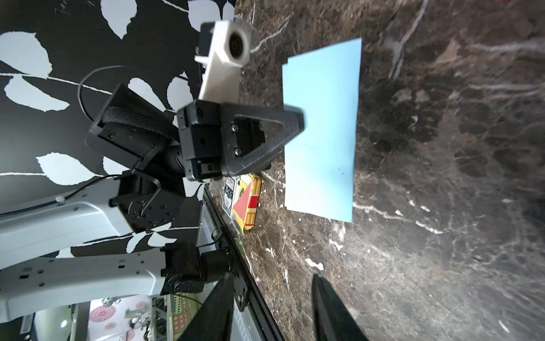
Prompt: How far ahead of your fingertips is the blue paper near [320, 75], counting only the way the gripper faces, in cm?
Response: 9.8 cm.

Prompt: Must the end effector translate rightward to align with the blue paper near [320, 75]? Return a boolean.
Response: True

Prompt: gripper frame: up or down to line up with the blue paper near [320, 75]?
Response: Up.

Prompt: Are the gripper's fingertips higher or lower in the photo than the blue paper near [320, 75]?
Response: Lower.

